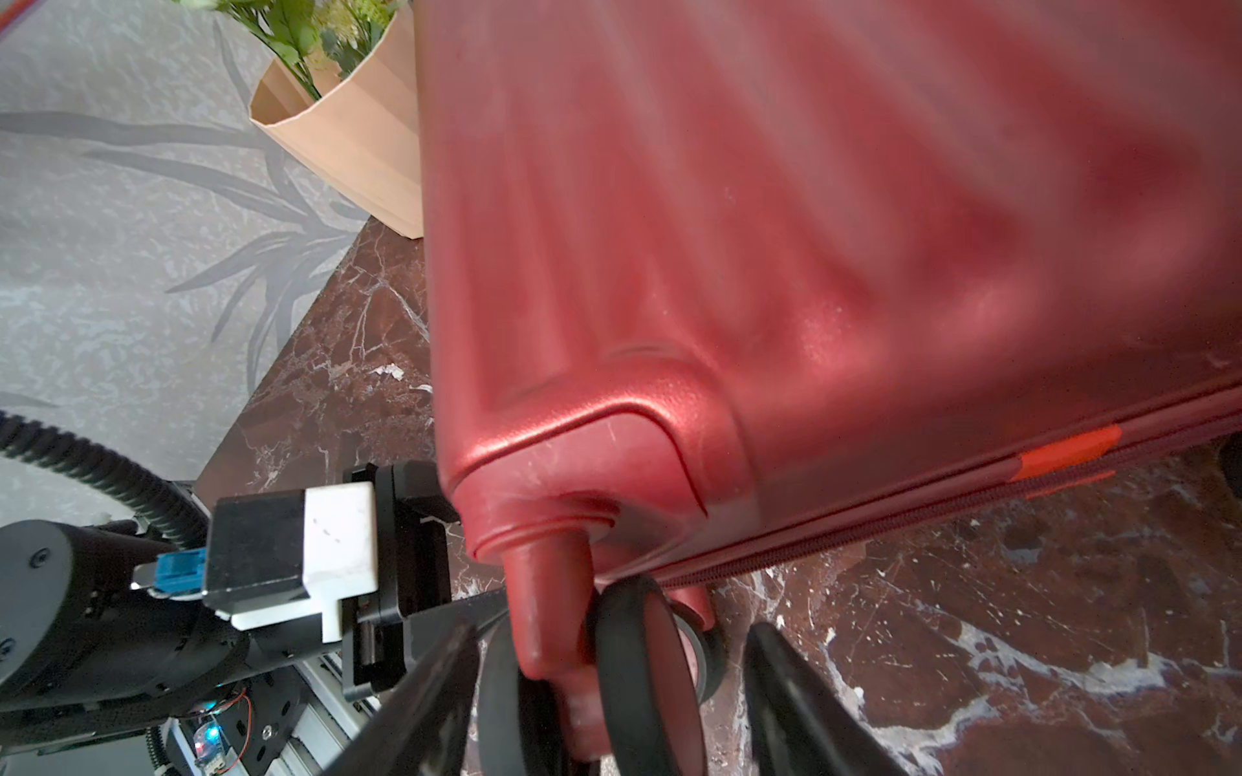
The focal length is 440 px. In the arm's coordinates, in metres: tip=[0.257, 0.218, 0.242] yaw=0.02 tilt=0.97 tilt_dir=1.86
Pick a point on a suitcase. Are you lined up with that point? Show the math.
Suitcase: pixel (834, 254)
Where the gripper would land if it went straight down: (609, 640)
Gap right in the image ≈ 0.056 m
Gap up in the image ≈ 0.066 m
Image right, in the arm's axes = (cos(yaw), sin(yaw)) = (cos(0.02), sin(0.02)) = (1.000, 0.020)
Image up, in the arm's axes = (-sin(yaw), cos(yaw)) = (-0.020, 1.000)
Move = gap right × image right + gap up × image up = 0.056 × (1.000, 0.020) + 0.066 × (-0.020, 1.000) = (0.055, 0.067) m
New position = tip + move = (0.257, 0.218) + (0.055, 0.067) = (0.312, 0.285) m
Distance to move = √(0.055² + 0.067²) = 0.087 m
Lined up (within 0.02 m)? 0.087 ≥ 0.02, so no
